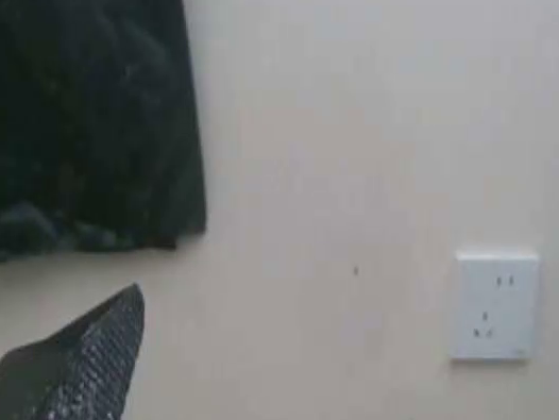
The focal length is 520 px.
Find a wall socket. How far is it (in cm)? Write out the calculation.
Pixel: (495, 304)
Endpoints: (450, 302), (538, 306)
Apparent size = sqrt((538 - 450)**2 + (306 - 302)**2) = 88 px
True size ~ 10.2 cm
Depth = focal length * true size / apparent size = 520 * 10.2 / 88 = 60.3 cm
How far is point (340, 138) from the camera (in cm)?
52.2
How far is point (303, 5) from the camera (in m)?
0.485
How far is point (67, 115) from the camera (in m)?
0.476
